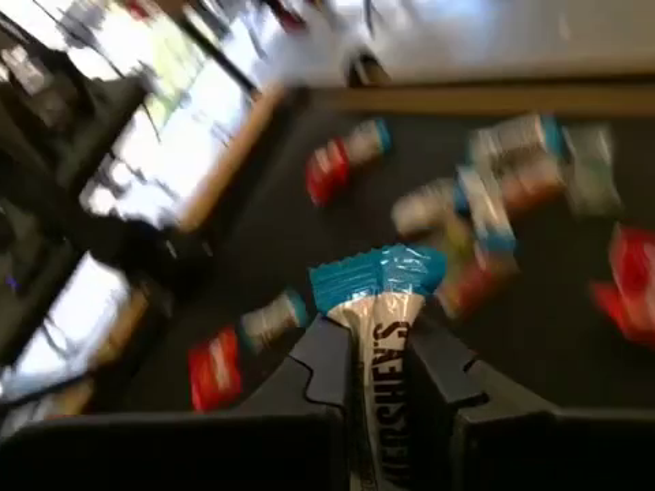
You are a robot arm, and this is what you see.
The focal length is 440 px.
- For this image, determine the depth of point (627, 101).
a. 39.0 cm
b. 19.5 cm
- a. 39.0 cm
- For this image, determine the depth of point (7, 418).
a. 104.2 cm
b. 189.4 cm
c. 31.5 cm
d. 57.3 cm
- d. 57.3 cm
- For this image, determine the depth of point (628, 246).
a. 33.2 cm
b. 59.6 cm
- a. 33.2 cm
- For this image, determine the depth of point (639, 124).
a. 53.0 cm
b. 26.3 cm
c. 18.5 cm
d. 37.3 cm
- d. 37.3 cm
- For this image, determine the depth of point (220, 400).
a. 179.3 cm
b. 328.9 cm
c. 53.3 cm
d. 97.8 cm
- c. 53.3 cm
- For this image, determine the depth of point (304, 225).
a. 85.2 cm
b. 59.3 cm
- b. 59.3 cm
